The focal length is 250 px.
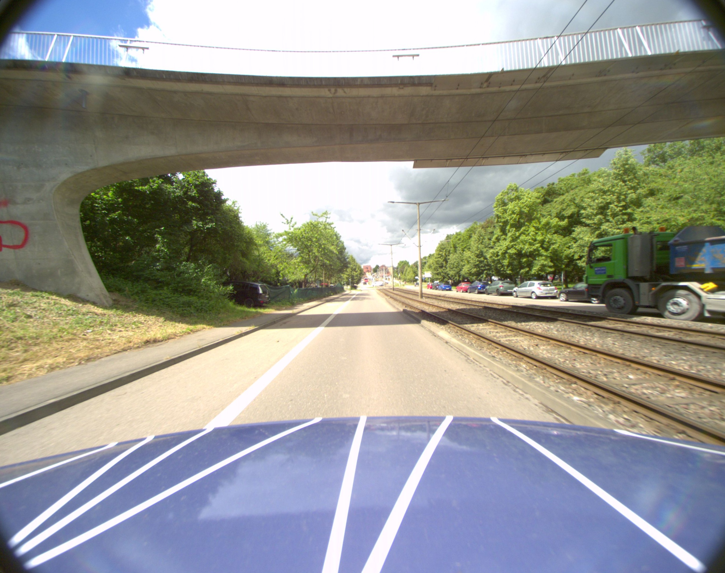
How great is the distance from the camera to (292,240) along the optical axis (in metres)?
25.8

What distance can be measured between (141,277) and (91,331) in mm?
7112

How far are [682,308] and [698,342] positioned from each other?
2.64m

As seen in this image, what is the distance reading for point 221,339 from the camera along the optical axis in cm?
804

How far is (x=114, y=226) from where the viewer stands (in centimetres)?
1274

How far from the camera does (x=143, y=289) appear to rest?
39.4 ft

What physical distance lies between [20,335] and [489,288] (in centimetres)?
3086

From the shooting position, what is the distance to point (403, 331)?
8594 mm

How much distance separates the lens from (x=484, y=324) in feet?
31.8

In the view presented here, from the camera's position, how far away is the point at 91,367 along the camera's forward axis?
5264 mm

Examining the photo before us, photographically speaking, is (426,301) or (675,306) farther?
(426,301)

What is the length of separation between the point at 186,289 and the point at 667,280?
19616mm

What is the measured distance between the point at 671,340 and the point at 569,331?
199 cm

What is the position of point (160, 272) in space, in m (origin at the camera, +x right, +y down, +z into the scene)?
(-10.76, -0.90, 13.46)

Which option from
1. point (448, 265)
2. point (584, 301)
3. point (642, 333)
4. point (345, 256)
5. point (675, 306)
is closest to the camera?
point (642, 333)

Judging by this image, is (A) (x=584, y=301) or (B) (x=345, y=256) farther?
(B) (x=345, y=256)

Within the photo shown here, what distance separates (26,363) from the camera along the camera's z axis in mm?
4983

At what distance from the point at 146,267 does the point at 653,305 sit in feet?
69.9

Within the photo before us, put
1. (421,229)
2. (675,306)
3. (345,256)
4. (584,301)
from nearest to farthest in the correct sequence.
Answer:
(675,306), (584,301), (421,229), (345,256)

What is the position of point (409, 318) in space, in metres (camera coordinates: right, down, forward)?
(2.05, 1.33, 11.47)

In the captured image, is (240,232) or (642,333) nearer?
(642,333)

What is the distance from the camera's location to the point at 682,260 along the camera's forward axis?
9001 mm

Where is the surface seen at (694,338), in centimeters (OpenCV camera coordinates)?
(824, 122, 635)
